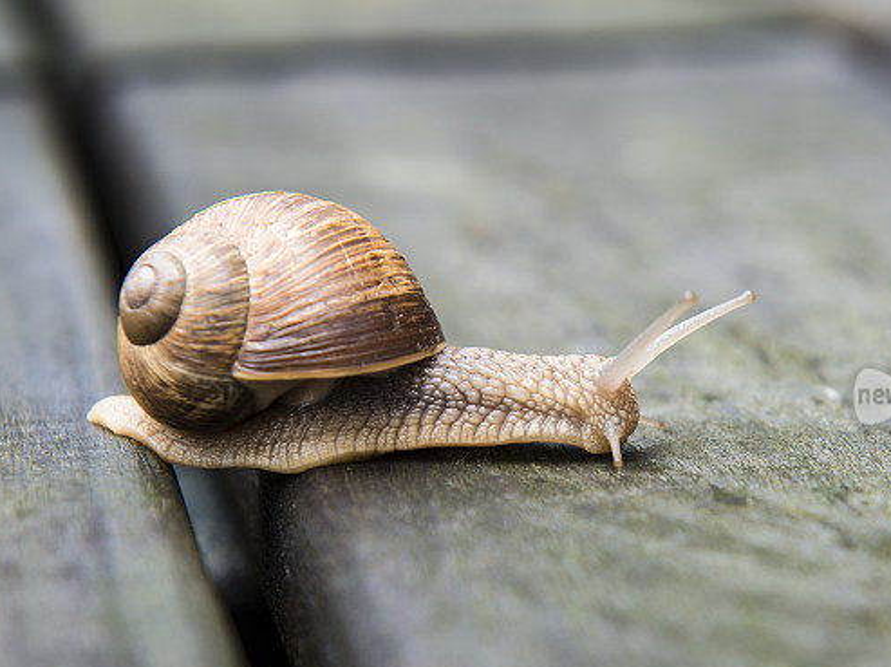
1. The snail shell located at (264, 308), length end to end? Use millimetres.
Approximately 36 mm
